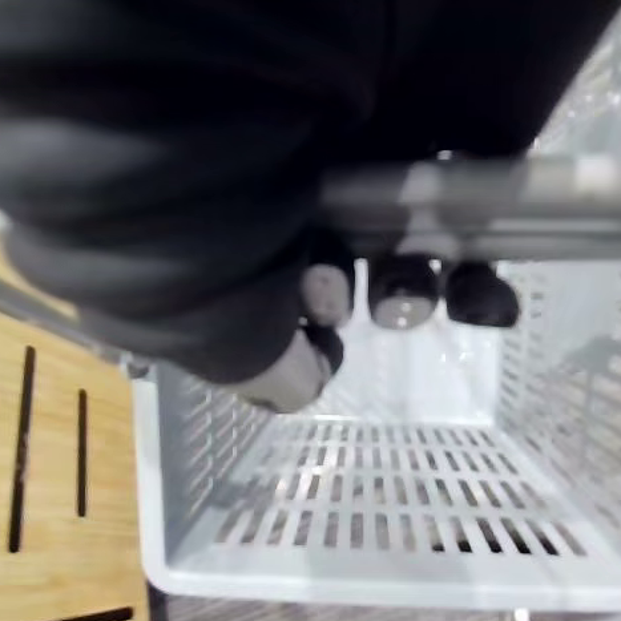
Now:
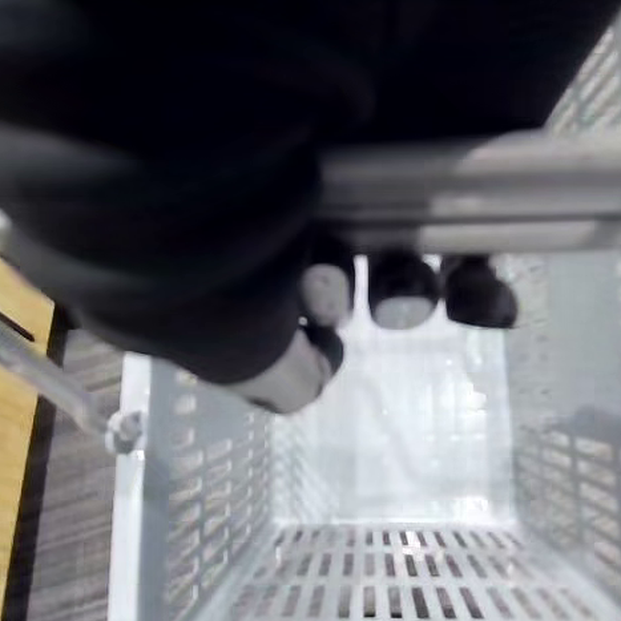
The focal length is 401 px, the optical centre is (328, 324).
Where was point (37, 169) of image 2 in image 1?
on the gripper
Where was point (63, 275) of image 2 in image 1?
on the gripper
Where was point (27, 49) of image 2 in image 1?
on the gripper
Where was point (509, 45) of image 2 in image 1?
on the gripper
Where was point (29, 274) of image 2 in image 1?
on the gripper
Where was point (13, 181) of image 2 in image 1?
on the gripper
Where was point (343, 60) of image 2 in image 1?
on the gripper
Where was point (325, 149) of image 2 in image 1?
on the gripper
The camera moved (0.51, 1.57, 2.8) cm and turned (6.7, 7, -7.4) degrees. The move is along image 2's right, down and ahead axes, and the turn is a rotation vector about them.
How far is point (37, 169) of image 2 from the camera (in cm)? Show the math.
Match in image 1: it moves with the camera, so can't triangulate
Depth by eye: about 4.3 cm
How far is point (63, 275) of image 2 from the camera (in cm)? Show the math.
Match in image 1: it moves with the camera, so can't triangulate
Depth by eye: about 5.4 cm
